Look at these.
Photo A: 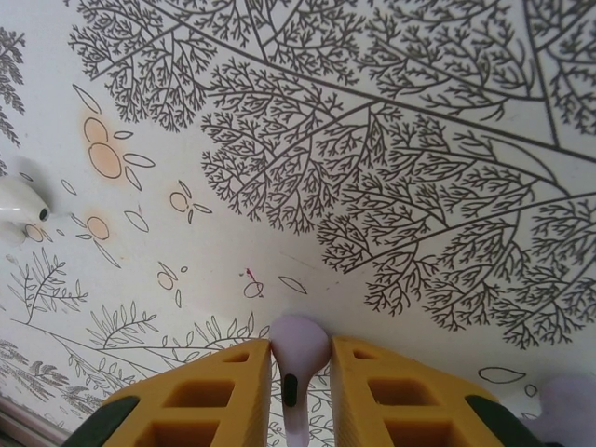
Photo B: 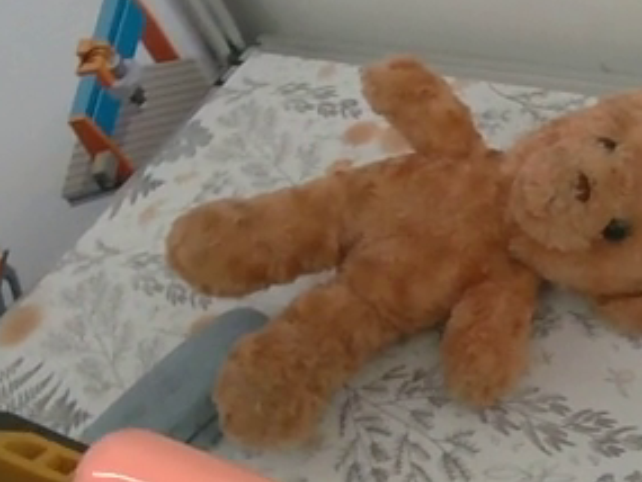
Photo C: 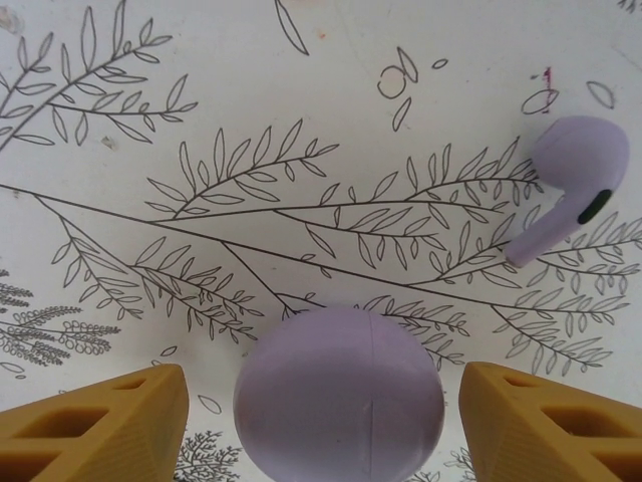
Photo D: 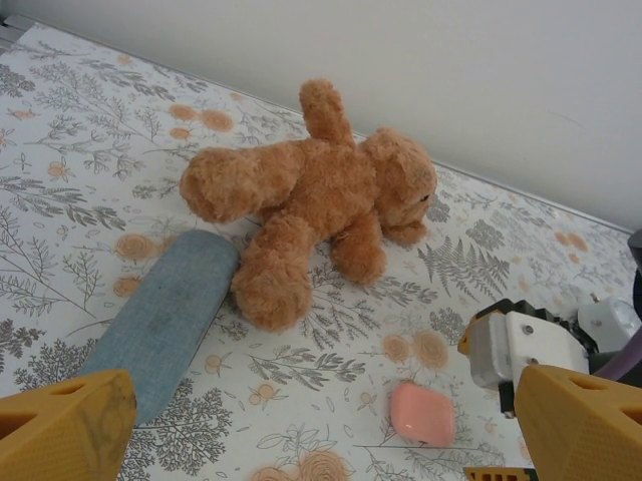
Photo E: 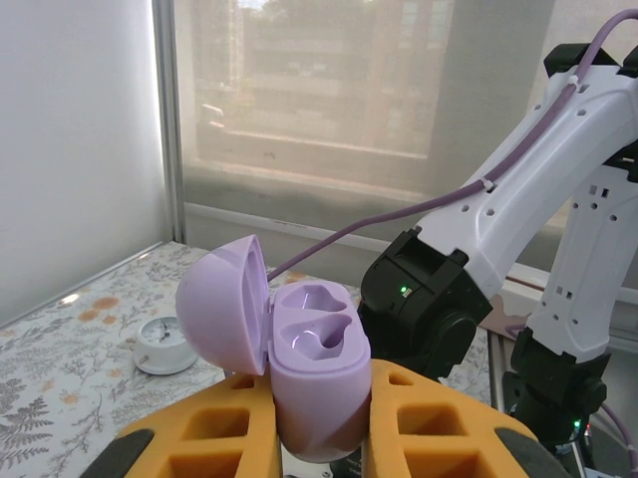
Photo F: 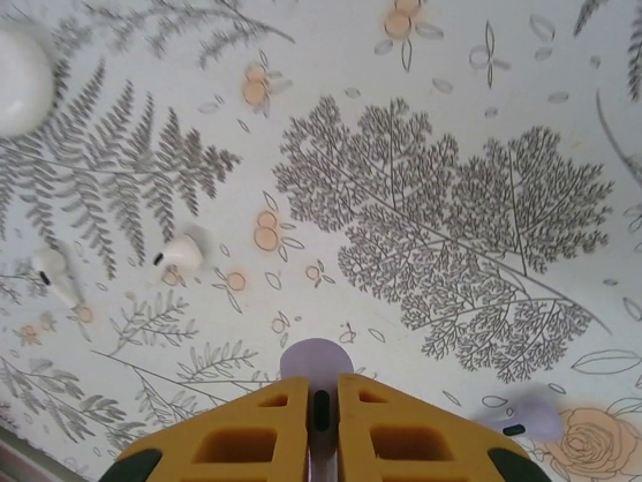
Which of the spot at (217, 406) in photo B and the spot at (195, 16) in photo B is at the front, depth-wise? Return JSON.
{"result": "spot at (217, 406) in photo B"}
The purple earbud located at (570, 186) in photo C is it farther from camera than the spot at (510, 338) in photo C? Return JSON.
{"result": false}
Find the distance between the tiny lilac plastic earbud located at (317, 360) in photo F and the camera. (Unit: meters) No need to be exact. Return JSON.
{"result_m": 0.10}
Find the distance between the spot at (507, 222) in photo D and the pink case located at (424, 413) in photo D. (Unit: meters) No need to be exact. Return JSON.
{"result_m": 0.39}
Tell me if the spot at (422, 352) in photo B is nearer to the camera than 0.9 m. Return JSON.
{"result": true}
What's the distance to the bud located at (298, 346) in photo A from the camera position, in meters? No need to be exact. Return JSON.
{"result_m": 0.09}
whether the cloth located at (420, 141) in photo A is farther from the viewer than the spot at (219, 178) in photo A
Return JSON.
{"result": false}
